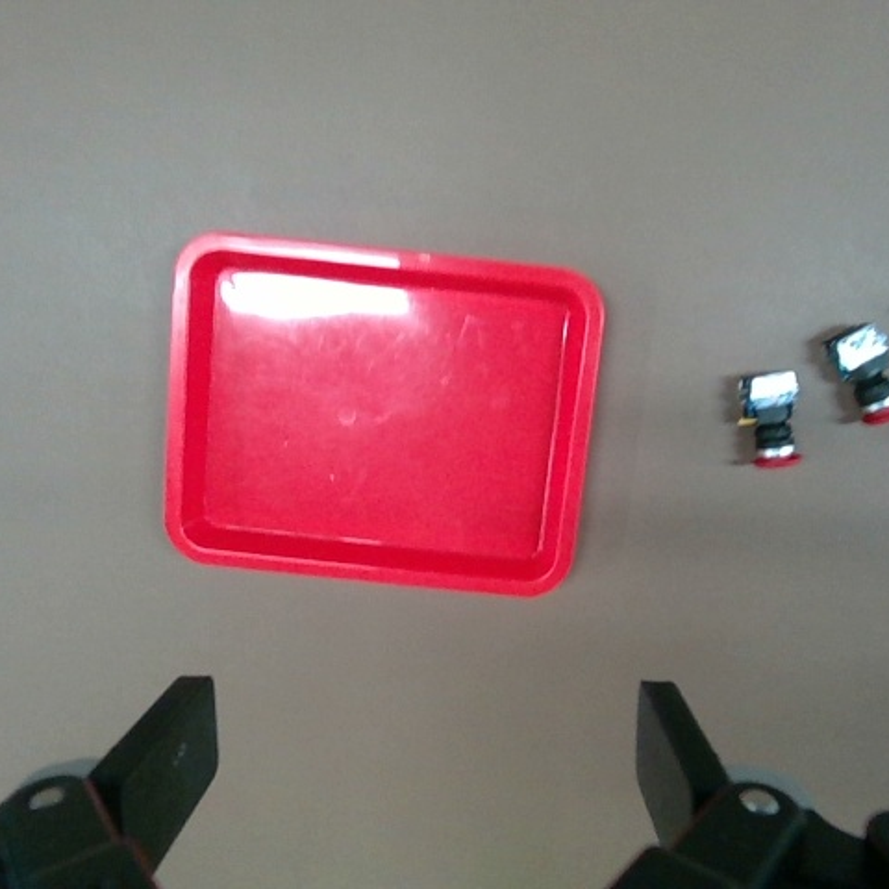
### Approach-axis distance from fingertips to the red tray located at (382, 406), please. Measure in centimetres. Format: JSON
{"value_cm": 43.7}

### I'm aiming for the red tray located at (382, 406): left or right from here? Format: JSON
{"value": "left"}

